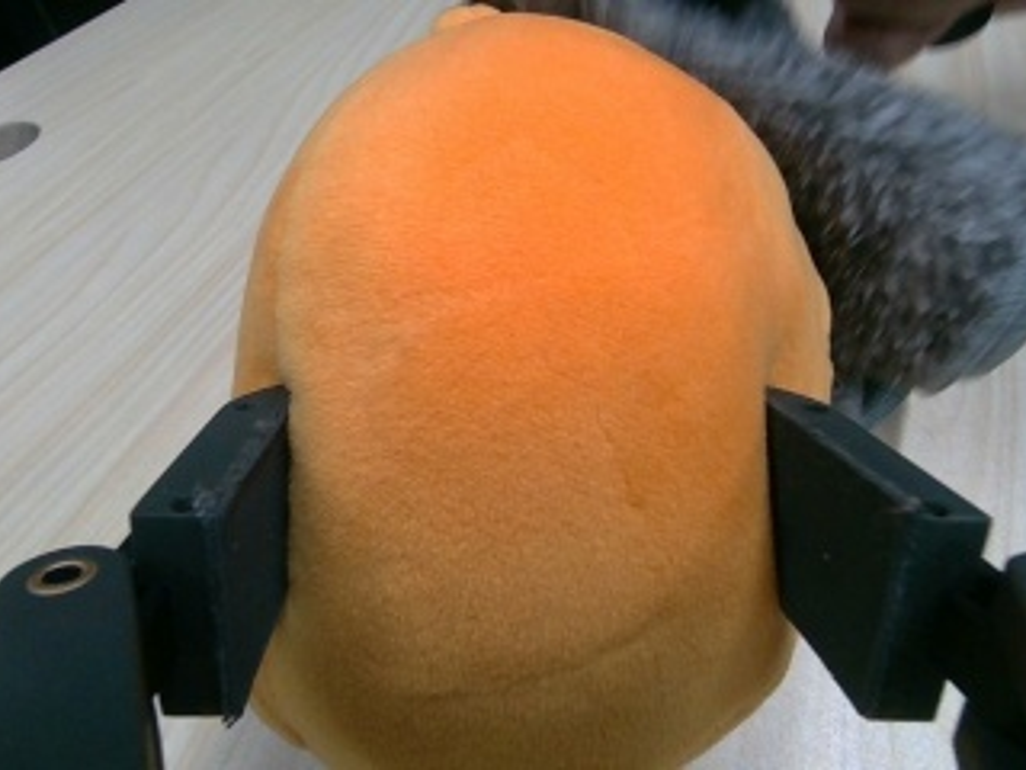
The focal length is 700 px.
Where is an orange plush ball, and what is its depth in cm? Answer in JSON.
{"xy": [524, 370], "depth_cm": 7.8}
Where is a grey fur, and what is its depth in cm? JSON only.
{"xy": [902, 206], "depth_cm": 13.3}
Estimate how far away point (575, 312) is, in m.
0.079
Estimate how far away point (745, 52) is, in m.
0.144
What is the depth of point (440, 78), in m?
0.087
